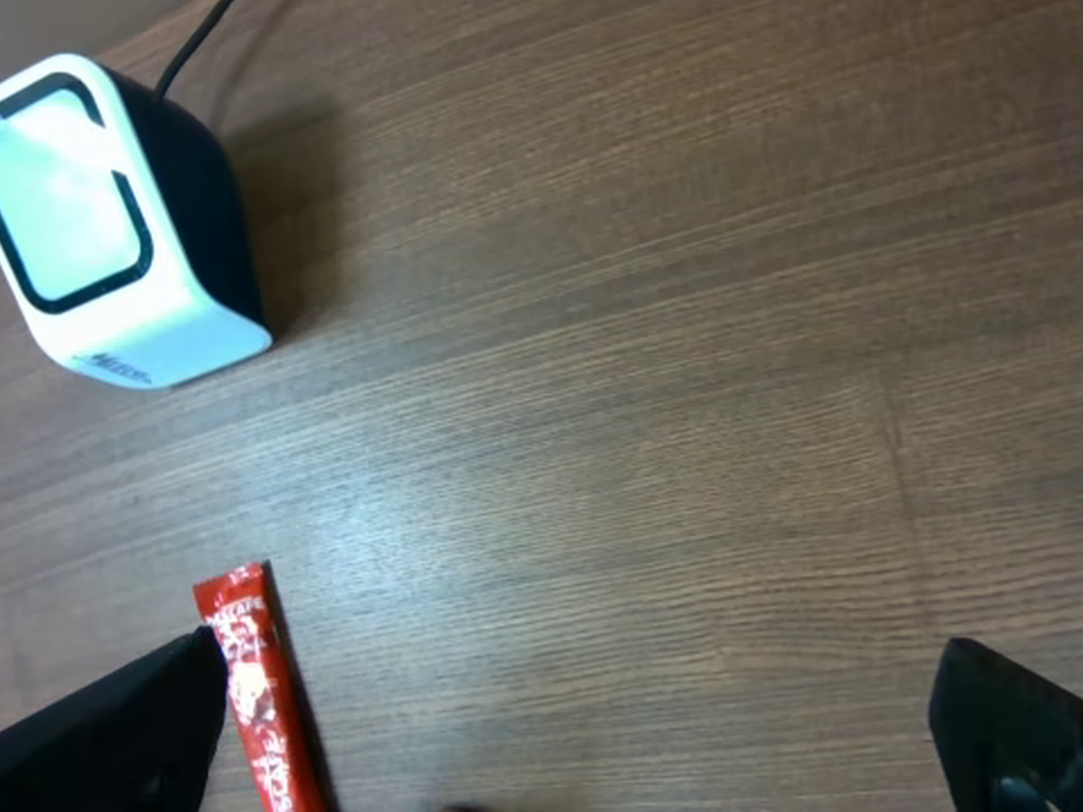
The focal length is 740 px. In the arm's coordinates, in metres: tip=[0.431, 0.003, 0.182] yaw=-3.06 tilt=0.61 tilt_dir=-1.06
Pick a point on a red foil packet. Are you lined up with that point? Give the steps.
Red foil packet: pixel (231, 598)
Going straight down, the gripper lands at: (720, 552)
Error right in the picture ≈ -0.222 m
Error up in the picture ≈ -0.027 m
Picture right, in the arm's axes = (cos(yaw), sin(yaw)) = (cos(-3.06), sin(-3.06)) = (-0.997, -0.082)
Picture up, in the arm's axes = (-sin(yaw), cos(yaw)) = (0.082, -0.997)
Move = error right × picture right + error up × picture up = -0.222 × (-0.997, -0.082) + (-0.027) × (0.082, -0.997) = (0.219, 0.045) m
Goal = tip + move = (0.431, 0.003) + (0.219, 0.045) = (0.650, 0.048) m
Length of the move = √(0.219² + 0.045²) = 0.224 m
Lined up (within 0.02 m)? 0.224 ≥ 0.02, so no
